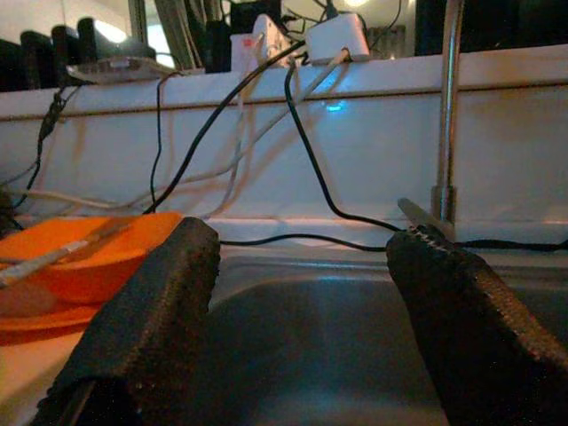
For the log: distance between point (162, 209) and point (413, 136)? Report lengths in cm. About 35.5 cm
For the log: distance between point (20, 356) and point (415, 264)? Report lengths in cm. About 29.7 cm
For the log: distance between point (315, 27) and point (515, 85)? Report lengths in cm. About 22.9 cm
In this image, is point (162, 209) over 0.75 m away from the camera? No
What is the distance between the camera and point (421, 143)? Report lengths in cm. About 43.0 cm
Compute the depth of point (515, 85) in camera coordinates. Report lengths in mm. About 387 mm
